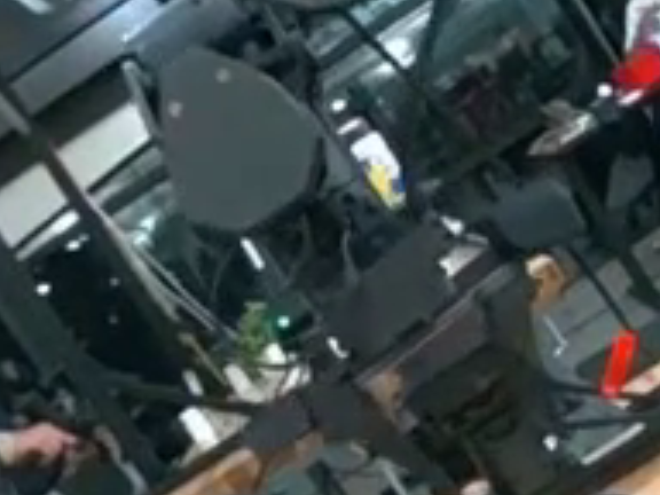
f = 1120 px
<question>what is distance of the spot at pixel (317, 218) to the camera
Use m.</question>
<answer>0.550</answer>
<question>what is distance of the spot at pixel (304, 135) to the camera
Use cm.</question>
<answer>50.2</answer>
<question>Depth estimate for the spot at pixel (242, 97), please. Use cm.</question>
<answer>50.0</answer>
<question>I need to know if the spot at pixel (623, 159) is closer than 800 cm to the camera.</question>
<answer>Yep</answer>
